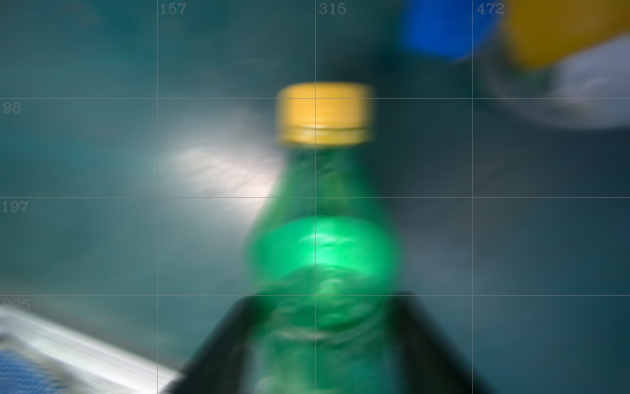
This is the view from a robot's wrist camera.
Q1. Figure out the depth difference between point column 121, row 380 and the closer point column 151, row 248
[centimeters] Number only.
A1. 4.3

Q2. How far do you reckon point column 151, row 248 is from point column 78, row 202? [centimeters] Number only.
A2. 4.9

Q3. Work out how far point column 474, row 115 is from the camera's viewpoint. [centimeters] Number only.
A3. 10.5

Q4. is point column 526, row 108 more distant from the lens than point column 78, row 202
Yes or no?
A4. no

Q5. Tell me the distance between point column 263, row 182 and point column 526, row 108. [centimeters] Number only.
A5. 13.2

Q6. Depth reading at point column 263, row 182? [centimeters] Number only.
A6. 12.2

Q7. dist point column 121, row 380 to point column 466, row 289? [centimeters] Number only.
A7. 27.4

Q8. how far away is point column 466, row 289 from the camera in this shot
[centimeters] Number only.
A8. 13.4

